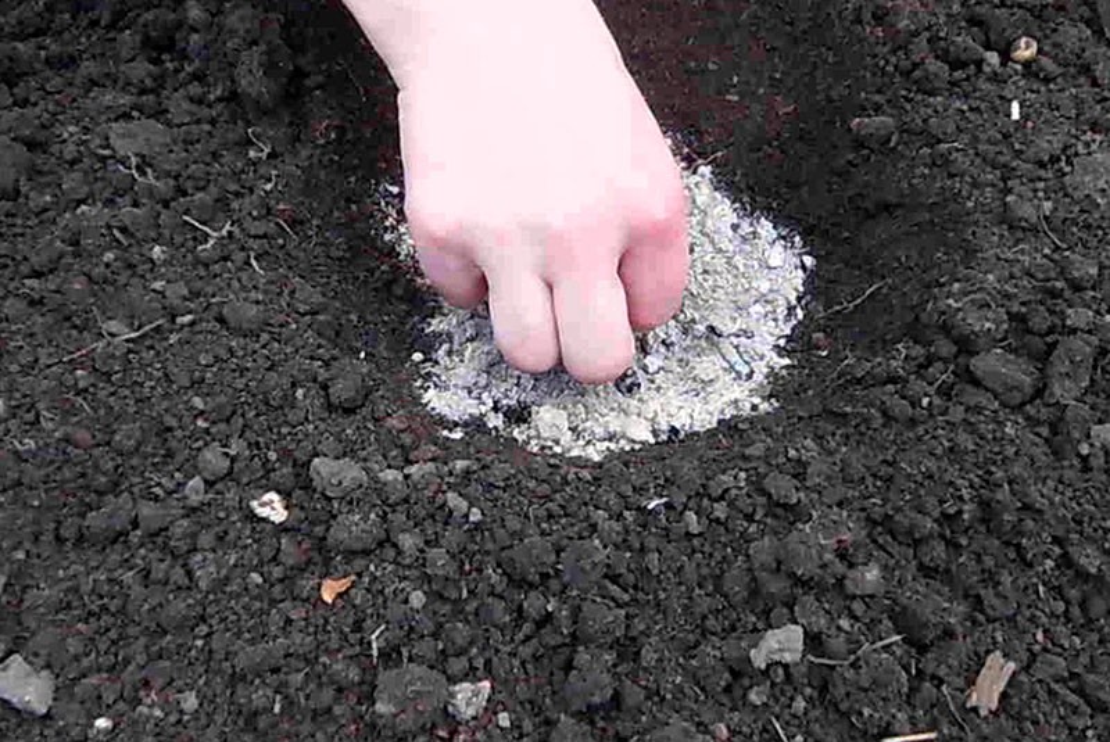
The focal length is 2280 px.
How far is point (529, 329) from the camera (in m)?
0.646
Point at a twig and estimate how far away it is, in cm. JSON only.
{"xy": [107, 341], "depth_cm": 68.0}
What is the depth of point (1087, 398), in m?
0.660
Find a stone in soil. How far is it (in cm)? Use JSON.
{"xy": [1006, 376], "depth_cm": 66.5}
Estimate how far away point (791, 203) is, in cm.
77.7
